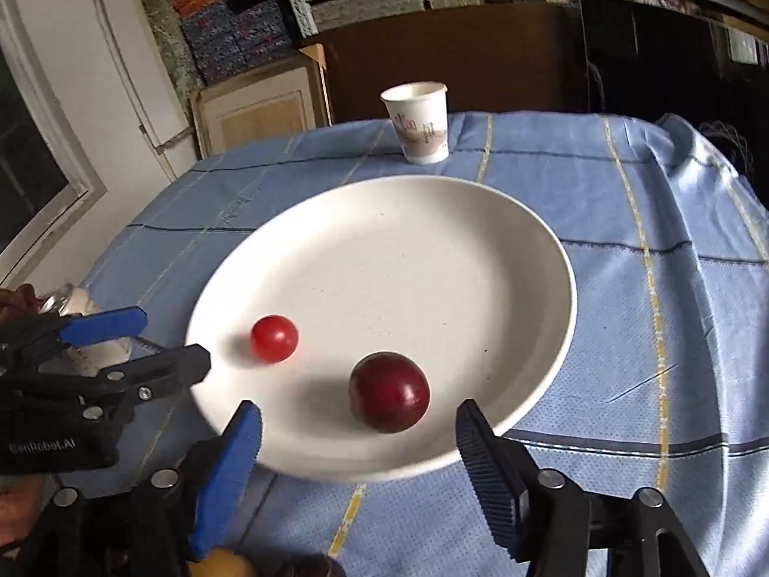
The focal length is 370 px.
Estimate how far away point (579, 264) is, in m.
0.235
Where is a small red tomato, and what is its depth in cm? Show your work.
Pixel: (273, 340)
Opposite edges: (251, 349), (295, 328)
Size in pixels = √((295 − 251)² + (349 − 328)²) = 49 px
Physical size ≈ 3.2 cm
Depth = focal length × physical size ÷ size in pixels = 370 × 3.2 ÷ 49 = 24.2 cm
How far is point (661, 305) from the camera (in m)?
0.189
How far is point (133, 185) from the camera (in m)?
1.213
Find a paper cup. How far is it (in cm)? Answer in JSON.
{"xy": [416, 106], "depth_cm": 33.7}
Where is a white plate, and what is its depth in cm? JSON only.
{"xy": [445, 273], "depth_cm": 25.7}
